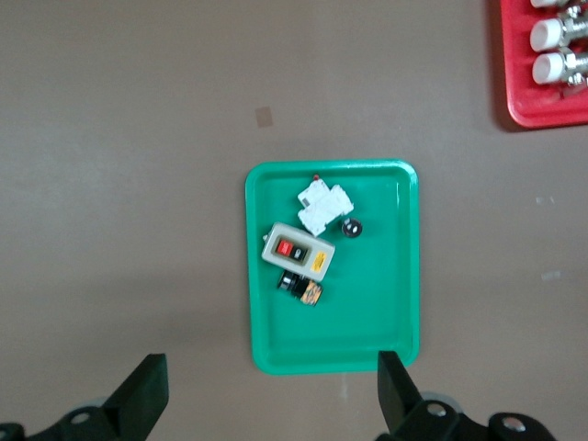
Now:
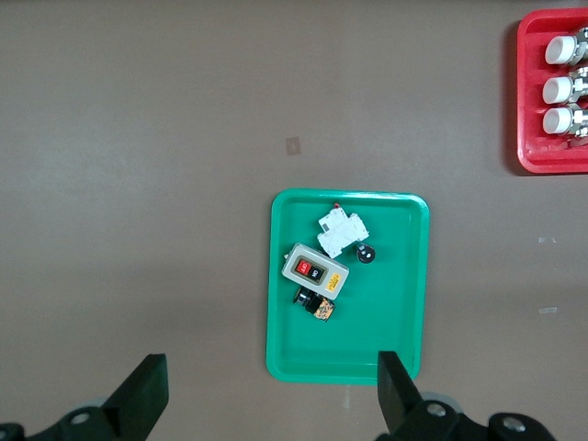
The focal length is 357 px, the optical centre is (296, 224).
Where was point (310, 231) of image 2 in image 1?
[290, 209]
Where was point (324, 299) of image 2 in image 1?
[311, 282]
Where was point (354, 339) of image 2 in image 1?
[346, 323]
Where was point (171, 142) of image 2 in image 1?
[129, 122]
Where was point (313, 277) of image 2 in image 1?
[296, 257]
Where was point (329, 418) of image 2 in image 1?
[326, 410]
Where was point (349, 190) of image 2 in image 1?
[329, 161]
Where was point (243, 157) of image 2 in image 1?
[210, 133]
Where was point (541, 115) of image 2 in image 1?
[530, 64]
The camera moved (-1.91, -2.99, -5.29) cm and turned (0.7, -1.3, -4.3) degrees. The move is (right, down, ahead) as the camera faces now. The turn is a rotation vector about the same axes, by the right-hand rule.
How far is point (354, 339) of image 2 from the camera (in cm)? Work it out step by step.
Match in image 1: (346, 323)
Lens distortion: small
Without the rotation = (346, 323) rotated by (-0.7, 1.3, 4.3) degrees = (347, 332)
Shift in x = 347 - 354 = -7 px, too small to triangulate
Depth by eye ≈ 63.0 cm
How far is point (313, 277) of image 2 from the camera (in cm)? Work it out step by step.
Match in image 1: (296, 257)
Lens distortion: small
Without the rotation = (296, 257) rotated by (-0.7, 1.3, 4.3) degrees = (301, 262)
Shift in y = 262 - 277 = -15 px
Pixels from centre = 262 - 224 = 38 px
Depth = (focal length × move down - pixels from centre × move ahead) / shift = (357 × (-2.99) - 38 × (-5.29)) / (-15) = (-1067.43 - (-201.02)) / (-15) = -866.41 / (-15) = 57.8 cm
